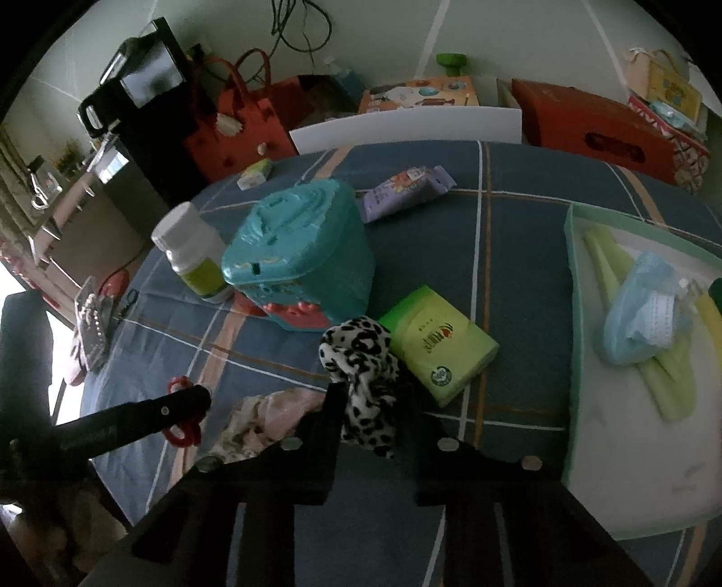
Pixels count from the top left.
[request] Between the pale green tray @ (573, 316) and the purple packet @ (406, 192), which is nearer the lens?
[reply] pale green tray
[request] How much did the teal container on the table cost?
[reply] Can't tell from the photo.
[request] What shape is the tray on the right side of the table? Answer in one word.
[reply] Rectangular
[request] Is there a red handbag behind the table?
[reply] Yes, there is a red handbag behind the table.
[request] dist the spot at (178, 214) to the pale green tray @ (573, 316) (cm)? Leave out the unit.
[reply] 32.4
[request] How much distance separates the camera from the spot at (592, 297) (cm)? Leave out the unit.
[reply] 15.2
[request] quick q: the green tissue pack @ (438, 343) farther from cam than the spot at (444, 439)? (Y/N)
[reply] Y.
